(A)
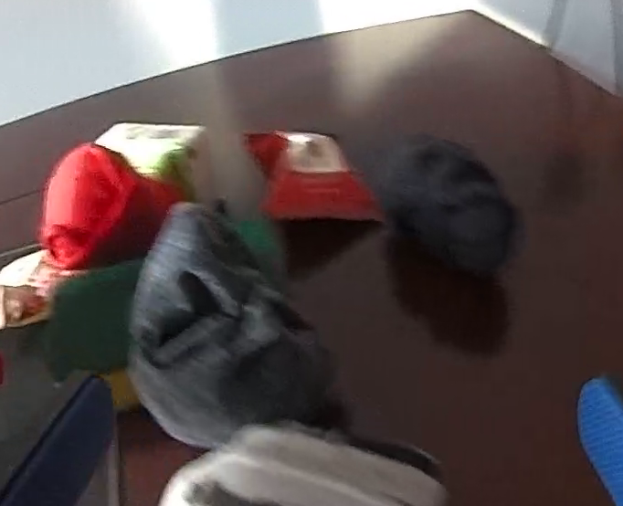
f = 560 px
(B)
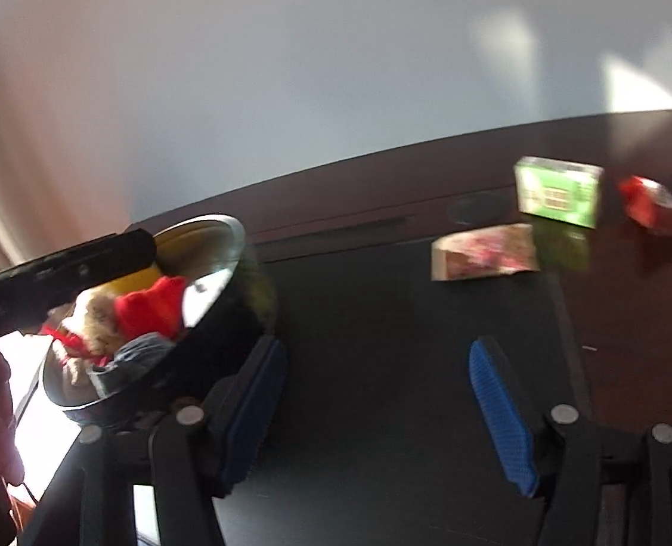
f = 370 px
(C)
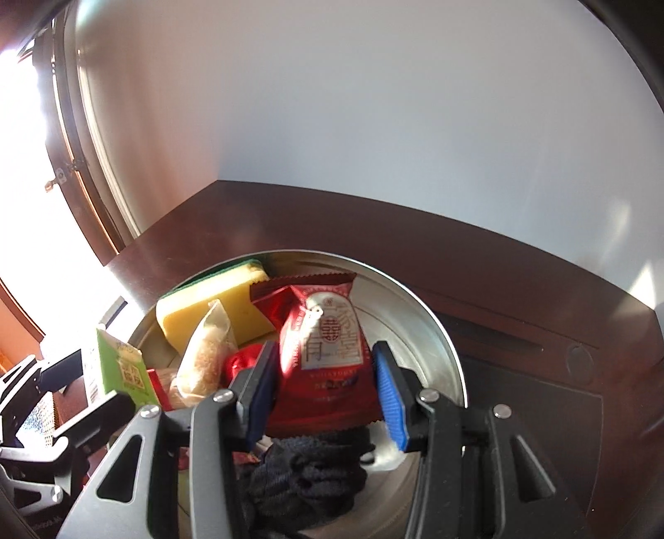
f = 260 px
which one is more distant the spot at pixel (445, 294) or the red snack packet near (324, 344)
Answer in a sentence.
Of the two, the spot at pixel (445, 294) and the red snack packet near (324, 344), the farther is the spot at pixel (445, 294).
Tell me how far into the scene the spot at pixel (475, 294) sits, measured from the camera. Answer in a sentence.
The z-distance from the camera to the spot at pixel (475, 294) is 26.4 cm.
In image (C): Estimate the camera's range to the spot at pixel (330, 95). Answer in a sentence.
The photo places the spot at pixel (330, 95) at a depth of 33.3 cm.
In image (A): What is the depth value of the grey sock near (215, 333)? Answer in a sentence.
Relative to the camera, the grey sock near (215, 333) sits at a depth of 17.8 cm.
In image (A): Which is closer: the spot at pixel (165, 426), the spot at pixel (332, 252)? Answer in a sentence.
Of the spot at pixel (165, 426) and the spot at pixel (332, 252), nearest the camera position is the spot at pixel (165, 426).
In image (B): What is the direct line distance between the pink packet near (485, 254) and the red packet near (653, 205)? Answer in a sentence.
Taking depth into account, the pink packet near (485, 254) and the red packet near (653, 205) are 15.3 cm apart.
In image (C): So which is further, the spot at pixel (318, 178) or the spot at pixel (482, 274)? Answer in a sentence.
Depth comparison of the spot at pixel (318, 178) and the spot at pixel (482, 274): the farther is the spot at pixel (318, 178).
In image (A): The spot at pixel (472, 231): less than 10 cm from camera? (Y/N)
N.
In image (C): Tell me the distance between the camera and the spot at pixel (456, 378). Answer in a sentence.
The camera is separated from the spot at pixel (456, 378) by 14.0 cm.
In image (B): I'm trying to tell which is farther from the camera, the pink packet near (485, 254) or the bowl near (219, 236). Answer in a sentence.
Measured from the camera, the farther of the pink packet near (485, 254) and the bowl near (219, 236) is the bowl.
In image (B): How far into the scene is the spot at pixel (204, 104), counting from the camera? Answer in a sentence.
In camera coordinates, the spot at pixel (204, 104) has a depth of 57.2 cm.
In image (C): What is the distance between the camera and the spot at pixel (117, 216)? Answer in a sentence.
The z-distance from the camera to the spot at pixel (117, 216) is 100.4 cm.
